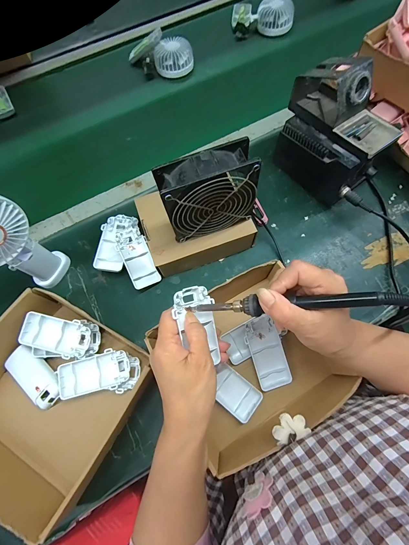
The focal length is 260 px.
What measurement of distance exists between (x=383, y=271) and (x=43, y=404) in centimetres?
54.0

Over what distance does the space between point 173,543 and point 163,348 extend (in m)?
0.183

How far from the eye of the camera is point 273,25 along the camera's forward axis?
2.052 feet

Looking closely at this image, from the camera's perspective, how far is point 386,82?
1.548 feet

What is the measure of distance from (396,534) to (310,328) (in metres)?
0.141

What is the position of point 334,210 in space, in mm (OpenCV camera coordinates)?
(232, -110, 455)

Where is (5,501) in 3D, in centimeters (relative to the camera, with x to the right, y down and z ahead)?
(-22.1, 25.5, 28.4)

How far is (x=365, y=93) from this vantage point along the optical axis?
35.7 cm

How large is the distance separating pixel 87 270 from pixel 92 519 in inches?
21.59

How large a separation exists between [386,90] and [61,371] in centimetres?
73.1

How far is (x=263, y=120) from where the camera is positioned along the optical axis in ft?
1.759

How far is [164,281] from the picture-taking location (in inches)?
16.45

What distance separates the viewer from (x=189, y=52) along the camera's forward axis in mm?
577

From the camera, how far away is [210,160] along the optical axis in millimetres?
286

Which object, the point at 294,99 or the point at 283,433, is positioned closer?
the point at 283,433

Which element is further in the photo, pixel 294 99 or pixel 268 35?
pixel 268 35

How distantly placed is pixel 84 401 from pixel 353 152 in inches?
20.93

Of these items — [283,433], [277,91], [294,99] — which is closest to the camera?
[283,433]

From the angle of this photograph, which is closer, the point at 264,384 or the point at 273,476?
the point at 273,476

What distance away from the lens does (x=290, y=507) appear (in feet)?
0.686

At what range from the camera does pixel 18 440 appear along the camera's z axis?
1.138 feet

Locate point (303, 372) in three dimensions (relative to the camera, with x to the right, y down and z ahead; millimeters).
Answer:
(140, 141, 361)

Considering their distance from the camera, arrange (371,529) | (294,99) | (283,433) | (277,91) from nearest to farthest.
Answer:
(371,529)
(283,433)
(294,99)
(277,91)
